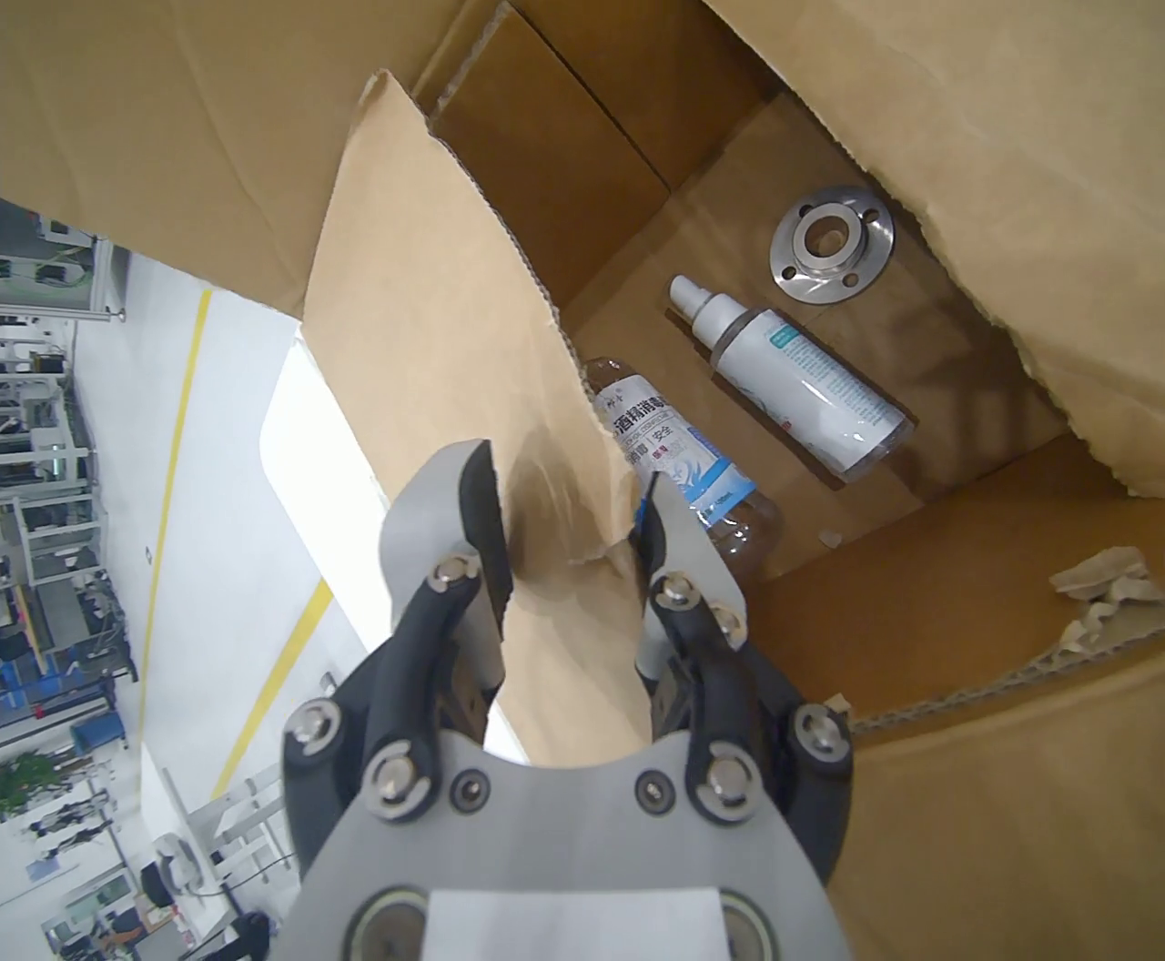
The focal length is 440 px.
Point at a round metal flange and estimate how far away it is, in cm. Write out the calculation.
Position in the image: (831, 248)
Opposite edges: (771, 245), (893, 245)
Size in pixels = 893 − 771 = 122 px
Physical size ≈ 5.8 cm
Depth = focal length × physical size / size in pixels = 440 × 5.8 / 122 = 20.9 cm
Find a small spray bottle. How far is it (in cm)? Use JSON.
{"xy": [819, 385], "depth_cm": 20.3}
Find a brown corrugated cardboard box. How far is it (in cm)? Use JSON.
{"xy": [187, 131], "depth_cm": 12.2}
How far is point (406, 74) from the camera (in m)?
0.13
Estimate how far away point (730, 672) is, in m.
0.07
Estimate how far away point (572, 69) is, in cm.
15.7
